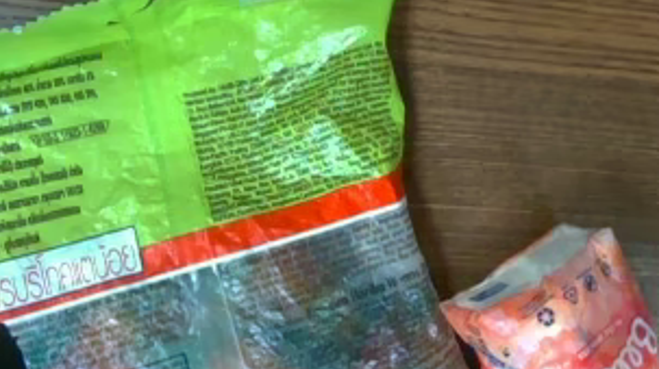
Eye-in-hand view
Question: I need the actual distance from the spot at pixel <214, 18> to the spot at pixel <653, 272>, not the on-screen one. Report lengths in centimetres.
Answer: 16.6

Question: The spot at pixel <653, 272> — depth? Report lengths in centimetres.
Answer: 23.6

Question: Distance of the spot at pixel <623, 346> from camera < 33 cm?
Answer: yes

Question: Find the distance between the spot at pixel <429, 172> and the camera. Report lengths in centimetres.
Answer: 22.4

